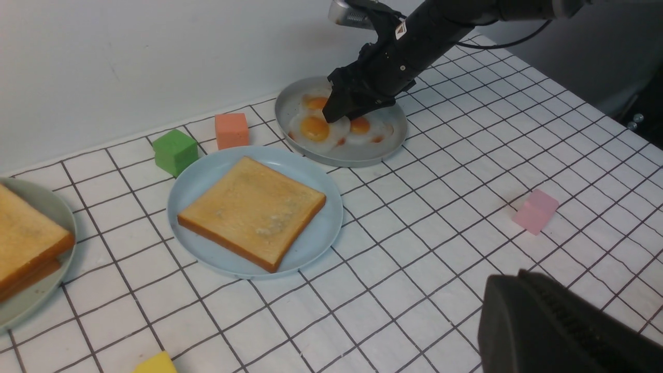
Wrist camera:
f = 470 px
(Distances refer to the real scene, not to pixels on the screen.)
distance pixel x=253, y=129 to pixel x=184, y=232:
0.193 m
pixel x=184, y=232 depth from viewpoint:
0.486 m
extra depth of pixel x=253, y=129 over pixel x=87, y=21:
0.163 m
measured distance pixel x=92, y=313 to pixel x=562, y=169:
0.614 m
